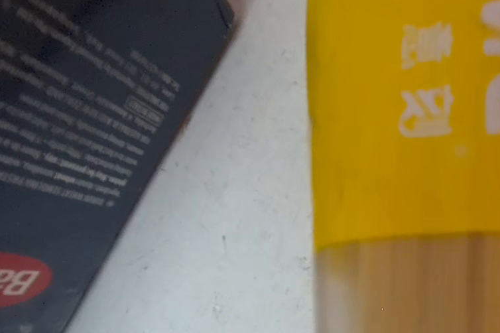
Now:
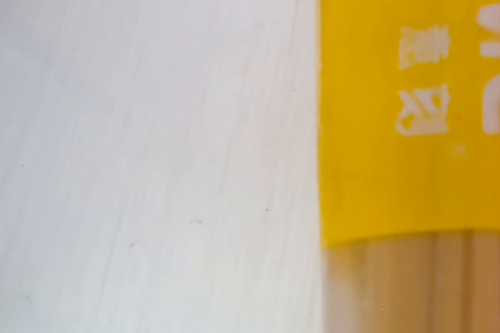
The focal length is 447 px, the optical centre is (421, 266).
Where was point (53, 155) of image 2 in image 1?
out of view
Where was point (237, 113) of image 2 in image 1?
out of view
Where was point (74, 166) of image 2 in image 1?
out of view
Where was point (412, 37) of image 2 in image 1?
moved
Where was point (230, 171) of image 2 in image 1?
out of view
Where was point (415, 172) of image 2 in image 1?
moved
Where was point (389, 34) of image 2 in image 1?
moved
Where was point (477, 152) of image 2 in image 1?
moved
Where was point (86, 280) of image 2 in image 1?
out of view
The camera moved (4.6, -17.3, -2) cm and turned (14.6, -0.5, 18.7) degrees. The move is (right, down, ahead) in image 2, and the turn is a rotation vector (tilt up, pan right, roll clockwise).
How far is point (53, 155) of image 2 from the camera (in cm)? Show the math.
Same point in image 1: out of view, so can't triangulate
Depth ≈ 18.8 cm
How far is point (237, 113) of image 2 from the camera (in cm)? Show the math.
Same point in image 1: out of view, so can't triangulate
Depth ≈ 17.2 cm
